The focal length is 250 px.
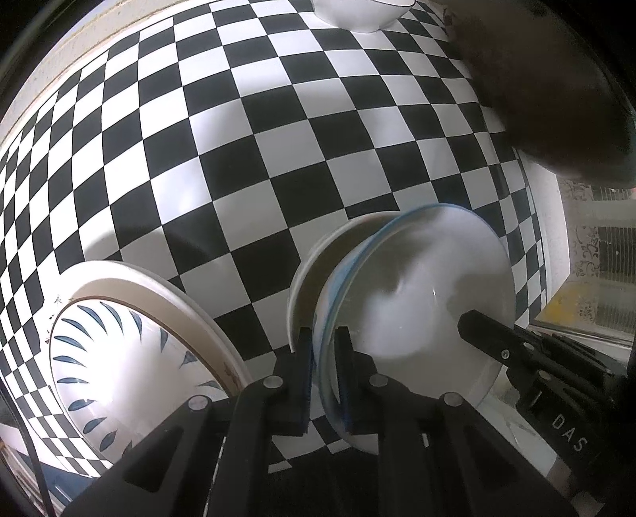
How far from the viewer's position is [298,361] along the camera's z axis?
9.0 centimetres

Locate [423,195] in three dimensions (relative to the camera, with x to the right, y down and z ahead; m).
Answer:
(0.091, -0.065, 0.193)

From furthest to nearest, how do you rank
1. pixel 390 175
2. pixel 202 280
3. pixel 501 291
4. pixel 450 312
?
1. pixel 390 175
2. pixel 202 280
3. pixel 450 312
4. pixel 501 291

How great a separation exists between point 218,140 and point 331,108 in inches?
3.72

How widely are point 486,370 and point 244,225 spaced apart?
7.52 inches

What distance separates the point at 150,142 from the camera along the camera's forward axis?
0.141m

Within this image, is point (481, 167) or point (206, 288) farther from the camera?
point (481, 167)

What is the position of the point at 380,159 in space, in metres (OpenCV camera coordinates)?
(0.050, -0.091, 0.182)

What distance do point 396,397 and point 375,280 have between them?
0.078 metres

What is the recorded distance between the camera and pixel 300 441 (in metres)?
0.188

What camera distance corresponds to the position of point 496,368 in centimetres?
11.2

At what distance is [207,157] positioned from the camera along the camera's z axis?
0.506ft

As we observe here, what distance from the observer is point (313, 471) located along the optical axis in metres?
0.194

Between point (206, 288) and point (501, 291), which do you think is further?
point (206, 288)

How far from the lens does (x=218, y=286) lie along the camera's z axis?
0.540 feet

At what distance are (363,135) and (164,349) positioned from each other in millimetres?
221

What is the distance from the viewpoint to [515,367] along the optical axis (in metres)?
0.086

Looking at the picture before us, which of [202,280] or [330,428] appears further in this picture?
[330,428]

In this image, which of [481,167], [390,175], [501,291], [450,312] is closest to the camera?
[501,291]

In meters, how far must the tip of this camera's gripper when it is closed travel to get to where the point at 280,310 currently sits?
0.053

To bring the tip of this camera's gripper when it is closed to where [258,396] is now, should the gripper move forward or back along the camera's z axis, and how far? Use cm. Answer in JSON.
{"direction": "back", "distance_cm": 5.9}

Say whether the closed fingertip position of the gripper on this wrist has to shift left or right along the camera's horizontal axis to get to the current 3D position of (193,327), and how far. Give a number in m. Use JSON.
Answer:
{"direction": "left", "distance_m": 0.069}

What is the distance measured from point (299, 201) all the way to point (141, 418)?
22.2 centimetres

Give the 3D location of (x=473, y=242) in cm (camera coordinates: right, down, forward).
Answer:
(7.7, -1.4, 10.4)

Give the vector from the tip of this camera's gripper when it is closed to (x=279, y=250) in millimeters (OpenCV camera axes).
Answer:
(-28, -49, 41)

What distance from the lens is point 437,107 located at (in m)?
0.191

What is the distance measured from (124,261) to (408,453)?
20.9 cm
